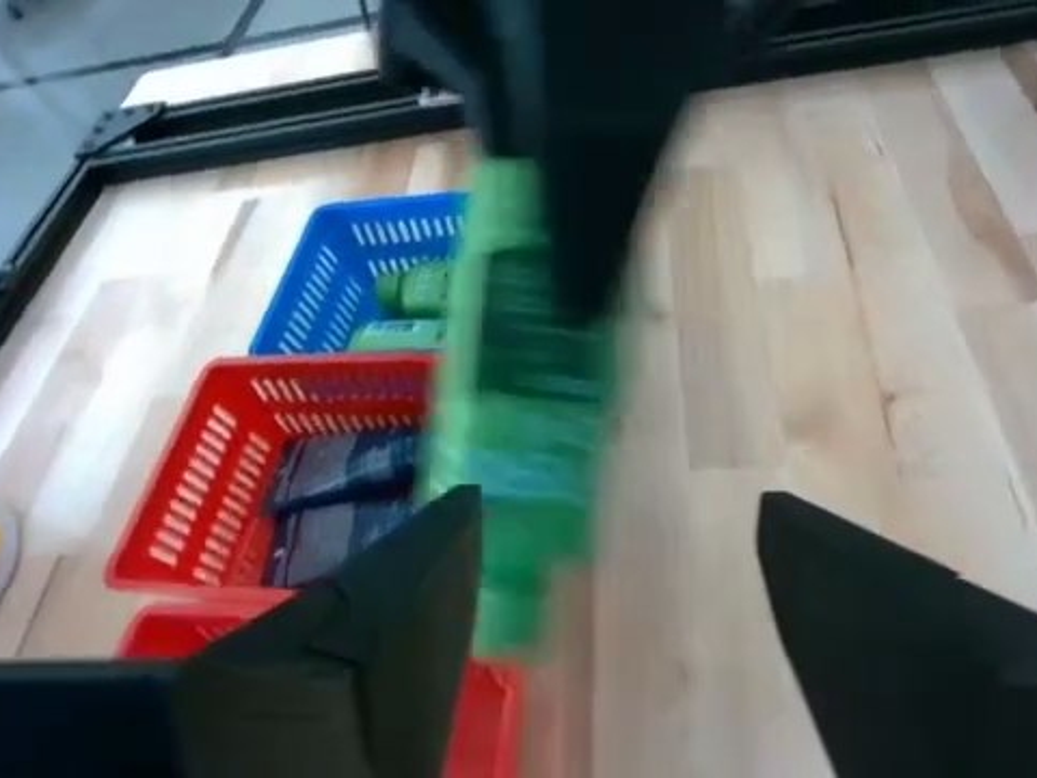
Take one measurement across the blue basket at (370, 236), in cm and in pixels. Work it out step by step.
Physical size: about 12.3 cm
Edge pixels: (251, 346), (431, 194)
Size in pixels = sqrt((431 - 251)^2 + (346 - 194)^2) = 236 px
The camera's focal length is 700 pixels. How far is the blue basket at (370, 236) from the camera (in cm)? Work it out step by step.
Distance = focal length * physical size / size in pixels = 700 * 12.3 / 236 = 36.5 cm
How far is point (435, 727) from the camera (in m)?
0.082
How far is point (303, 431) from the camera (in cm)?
35.8
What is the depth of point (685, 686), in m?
0.263
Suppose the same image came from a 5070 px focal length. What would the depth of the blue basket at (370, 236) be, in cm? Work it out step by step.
Distance = focal length * physical size / size in pixels = 5070 * 12.3 / 236 = 264.2 cm
